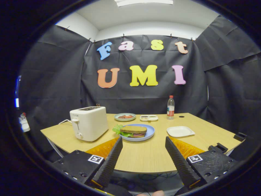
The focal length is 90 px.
Using depth, how far is pixel (166, 118) from the sandwich located at (133, 131) (cm)?
Answer: 43.7 cm.
Between the sandwich located at (133, 131) and pixel (175, 79), what's closest to the camera?
Answer: The sandwich located at (133, 131).
Which is nearer to the camera, would you say: pixel (193, 87) or pixel (143, 53)?
Answer: Pixel (193, 87).
Tell me the distance between pixel (92, 73) and pixel (123, 43). Answer in cm.
Answer: 70.4 cm.
